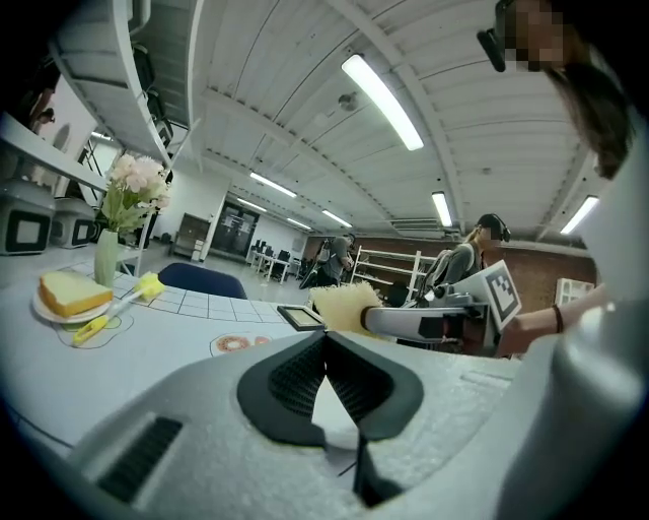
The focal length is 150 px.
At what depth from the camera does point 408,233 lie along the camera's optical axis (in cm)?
405.8

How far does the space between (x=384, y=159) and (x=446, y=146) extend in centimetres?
102.3

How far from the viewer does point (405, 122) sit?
1.16 meters

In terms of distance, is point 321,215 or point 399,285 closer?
point 399,285

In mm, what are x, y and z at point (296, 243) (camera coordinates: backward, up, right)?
(-5273, 450, -973)

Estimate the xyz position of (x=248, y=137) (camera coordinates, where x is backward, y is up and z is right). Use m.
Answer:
(-2.354, 2.302, -1.465)

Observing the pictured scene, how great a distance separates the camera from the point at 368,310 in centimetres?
14.5

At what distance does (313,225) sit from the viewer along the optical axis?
5.24 meters

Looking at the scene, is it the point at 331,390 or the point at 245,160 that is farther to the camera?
the point at 245,160

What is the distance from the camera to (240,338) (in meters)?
0.27

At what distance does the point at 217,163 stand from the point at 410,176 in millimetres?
4368

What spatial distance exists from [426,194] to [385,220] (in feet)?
4.65

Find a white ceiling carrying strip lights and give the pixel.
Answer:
(382,102)

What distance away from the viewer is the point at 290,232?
522.5cm

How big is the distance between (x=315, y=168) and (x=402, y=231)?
287.2cm

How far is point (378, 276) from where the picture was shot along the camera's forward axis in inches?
164.10

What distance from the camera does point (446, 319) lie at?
116mm

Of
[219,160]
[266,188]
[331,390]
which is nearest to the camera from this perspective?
[331,390]
